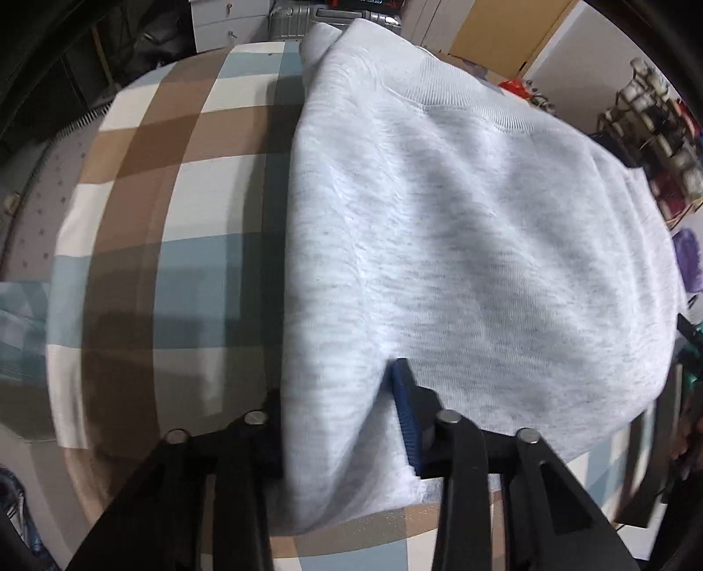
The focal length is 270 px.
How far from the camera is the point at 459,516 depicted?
0.137 feet

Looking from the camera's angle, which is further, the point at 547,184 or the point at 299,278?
the point at 547,184

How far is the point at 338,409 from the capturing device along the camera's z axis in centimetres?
9.3

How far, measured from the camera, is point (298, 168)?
126 millimetres

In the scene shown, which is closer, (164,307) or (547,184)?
(164,307)

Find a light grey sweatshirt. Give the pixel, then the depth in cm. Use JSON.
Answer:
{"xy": [462, 245], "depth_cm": 16.1}

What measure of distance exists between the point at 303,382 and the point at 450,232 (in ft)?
0.427

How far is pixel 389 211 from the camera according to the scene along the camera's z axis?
0.160 metres

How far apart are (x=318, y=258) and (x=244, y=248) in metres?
0.070

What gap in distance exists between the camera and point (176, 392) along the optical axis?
0.128 meters

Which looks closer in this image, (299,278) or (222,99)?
(299,278)

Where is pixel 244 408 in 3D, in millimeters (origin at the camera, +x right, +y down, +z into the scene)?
(-58, 60, 134)

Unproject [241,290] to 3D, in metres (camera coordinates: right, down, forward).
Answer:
(-0.063, -0.005, 0.150)

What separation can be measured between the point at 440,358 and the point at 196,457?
0.128 m

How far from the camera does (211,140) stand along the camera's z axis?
0.173m

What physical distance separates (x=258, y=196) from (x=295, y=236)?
0.255ft

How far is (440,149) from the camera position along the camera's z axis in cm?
18.0

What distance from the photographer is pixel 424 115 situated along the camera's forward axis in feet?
0.684
